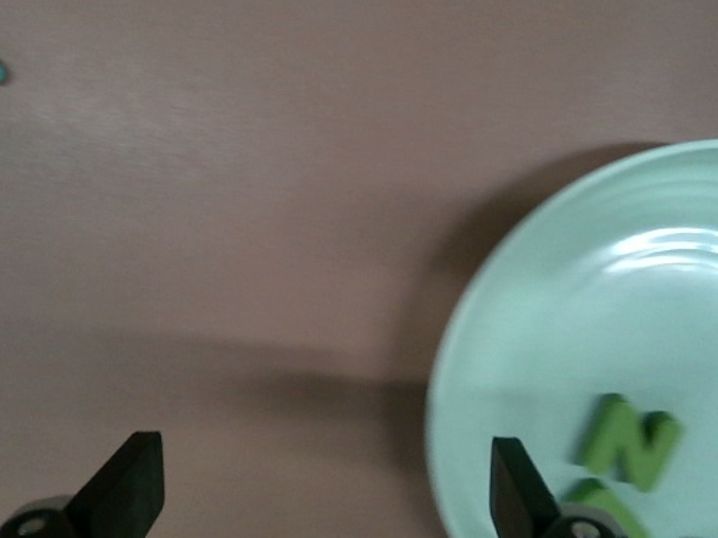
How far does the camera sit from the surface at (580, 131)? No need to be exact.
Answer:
Maybe 21 centimeters.
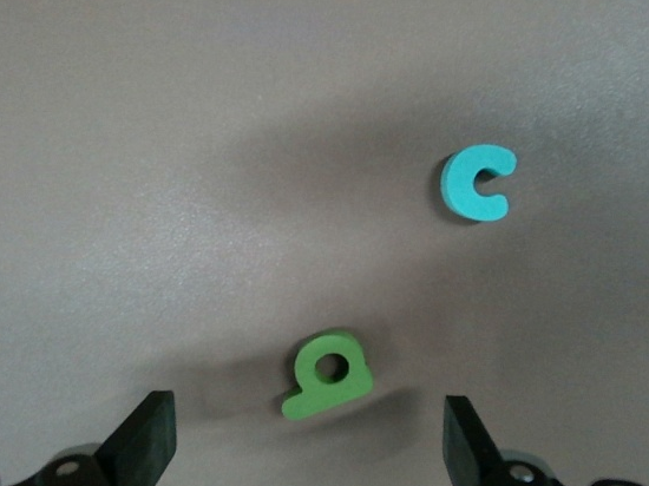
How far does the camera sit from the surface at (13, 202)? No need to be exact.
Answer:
Maybe 16 centimeters.
